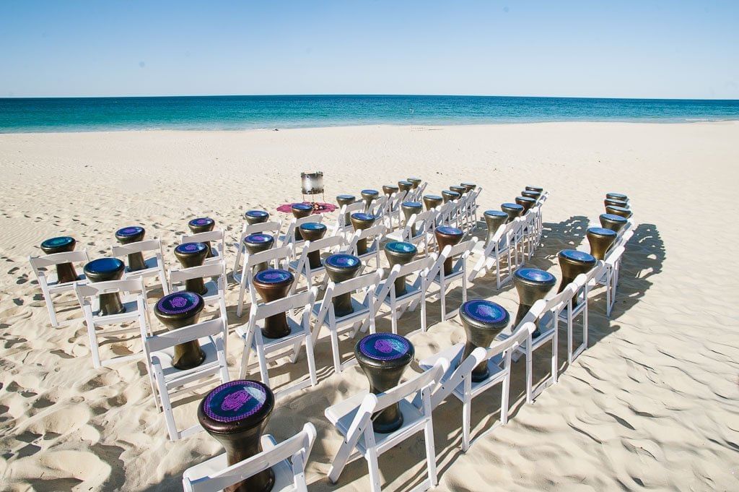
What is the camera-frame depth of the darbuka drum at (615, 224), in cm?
443.4
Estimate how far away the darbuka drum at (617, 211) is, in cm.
494.1
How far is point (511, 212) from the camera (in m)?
5.238
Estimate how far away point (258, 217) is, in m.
5.016
